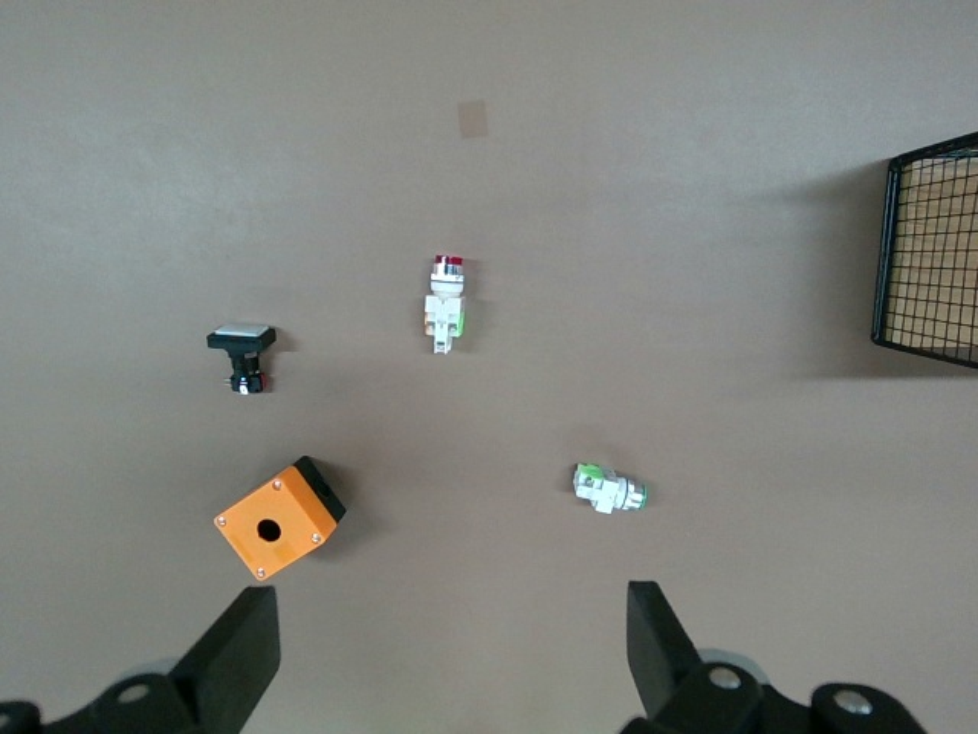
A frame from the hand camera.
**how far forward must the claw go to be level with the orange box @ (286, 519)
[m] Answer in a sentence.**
Projected onto the approach axis, the distance from the fingertips to the orange box @ (286, 519) comes to 0.346 m.

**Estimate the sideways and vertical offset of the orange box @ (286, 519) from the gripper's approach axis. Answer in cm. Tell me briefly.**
Go 17.2 cm to the left and 9.6 cm down.

